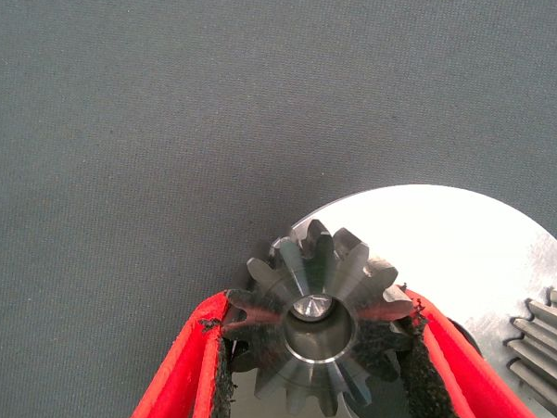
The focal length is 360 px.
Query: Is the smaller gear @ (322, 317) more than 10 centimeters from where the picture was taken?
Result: Nope.
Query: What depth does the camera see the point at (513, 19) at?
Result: Approx. 12.4 centimeters.
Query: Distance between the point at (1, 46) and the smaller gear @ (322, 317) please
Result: Approx. 14.6 centimeters.
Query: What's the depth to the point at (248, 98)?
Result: Approx. 12.7 centimeters.
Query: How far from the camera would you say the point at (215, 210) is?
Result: Approx. 13.1 centimeters.
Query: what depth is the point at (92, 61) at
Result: Approx. 12.8 centimeters.
